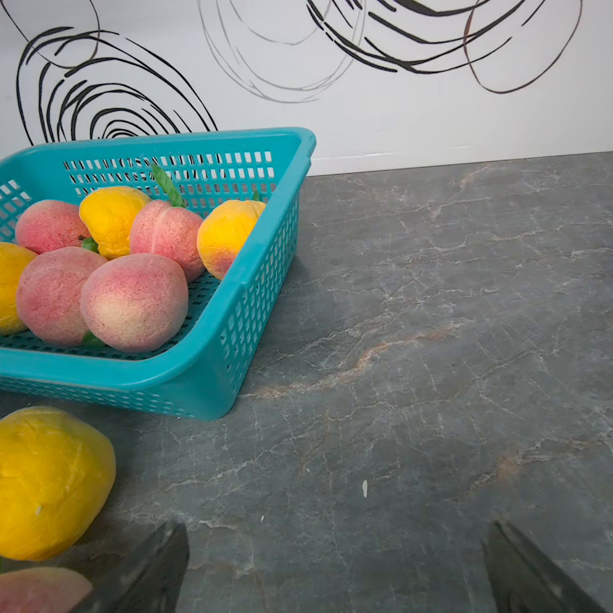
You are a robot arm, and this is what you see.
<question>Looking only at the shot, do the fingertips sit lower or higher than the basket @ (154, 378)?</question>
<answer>Lower.</answer>
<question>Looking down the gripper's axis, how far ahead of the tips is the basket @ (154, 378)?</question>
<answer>56 millimetres.</answer>
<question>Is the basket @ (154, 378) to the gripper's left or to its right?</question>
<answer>Left.</answer>
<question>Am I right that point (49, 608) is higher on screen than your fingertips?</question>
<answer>No.</answer>
